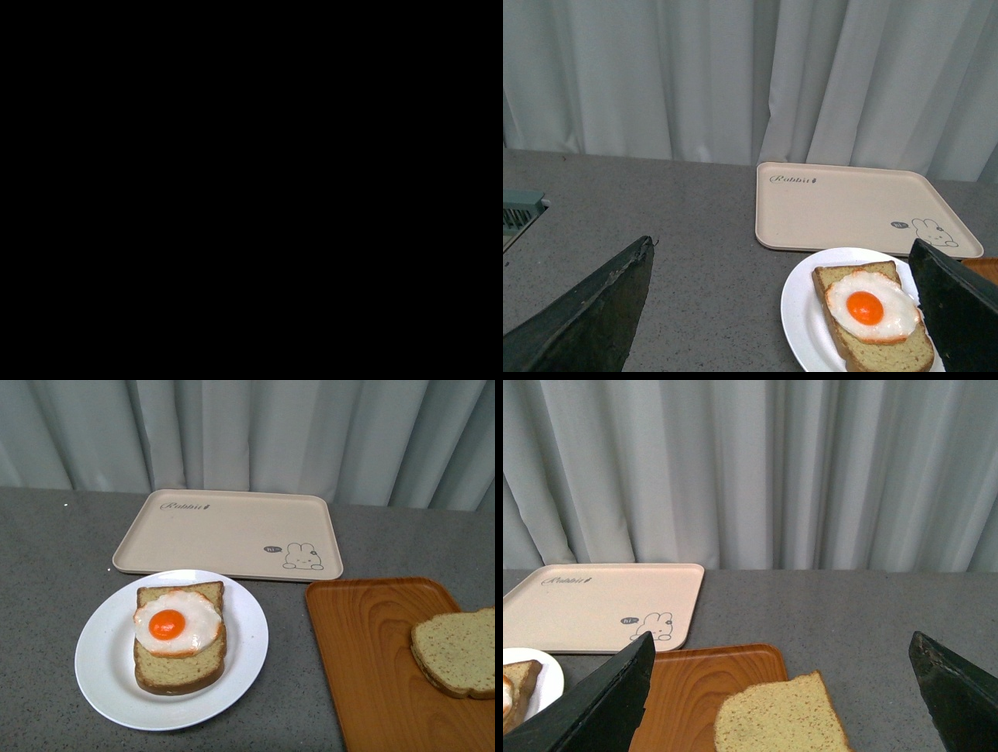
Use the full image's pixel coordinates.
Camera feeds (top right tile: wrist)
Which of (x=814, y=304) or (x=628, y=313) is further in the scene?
(x=814, y=304)

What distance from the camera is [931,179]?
71.2 cm

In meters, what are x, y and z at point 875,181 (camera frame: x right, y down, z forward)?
(0.279, -0.020, 0.686)

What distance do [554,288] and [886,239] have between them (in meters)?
0.507

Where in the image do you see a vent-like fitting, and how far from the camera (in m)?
(518, 211), 0.533 m

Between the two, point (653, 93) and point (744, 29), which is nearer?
point (744, 29)

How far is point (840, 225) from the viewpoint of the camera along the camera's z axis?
54.8 cm

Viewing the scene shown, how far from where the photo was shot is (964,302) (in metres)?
0.075

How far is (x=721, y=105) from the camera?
626mm

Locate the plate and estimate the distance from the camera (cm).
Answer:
(801, 311), 37.3 cm

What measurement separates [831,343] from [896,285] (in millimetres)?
109

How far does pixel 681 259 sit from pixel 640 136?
342mm

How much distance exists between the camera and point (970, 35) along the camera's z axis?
0.547m

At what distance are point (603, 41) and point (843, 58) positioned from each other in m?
0.443

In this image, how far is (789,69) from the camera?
0.567 m

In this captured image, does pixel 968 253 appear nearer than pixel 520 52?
Yes

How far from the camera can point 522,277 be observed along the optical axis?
414mm

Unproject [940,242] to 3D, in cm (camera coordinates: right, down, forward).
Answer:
(33.1, 8.9, 53.0)

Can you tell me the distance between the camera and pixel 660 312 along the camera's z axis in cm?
38.1

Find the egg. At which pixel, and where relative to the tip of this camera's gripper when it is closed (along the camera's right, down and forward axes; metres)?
[871, 309], offset (0.128, 0.117, 0.250)
